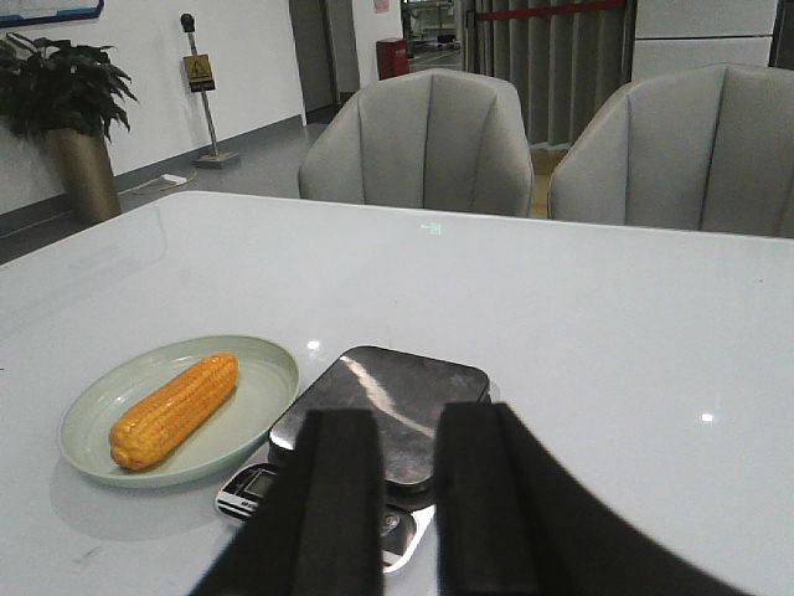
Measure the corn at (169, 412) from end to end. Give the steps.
Actual size ≈ 13.2 cm
Edges: (115, 461), (234, 355)
Apparent size = √((234 - 115)² + (461 - 355)²) = 159 px
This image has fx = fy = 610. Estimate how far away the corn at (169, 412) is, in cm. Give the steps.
Distance = focal length · actual size / apparent size = 610 · 13.2 / 159 = 50.6 cm
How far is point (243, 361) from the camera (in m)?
0.60
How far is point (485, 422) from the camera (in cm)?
10.2
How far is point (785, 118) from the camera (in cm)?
96.4
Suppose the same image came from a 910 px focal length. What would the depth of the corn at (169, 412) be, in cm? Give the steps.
Distance = focal length · actual size / apparent size = 910 · 13.2 / 159 = 75.5 cm
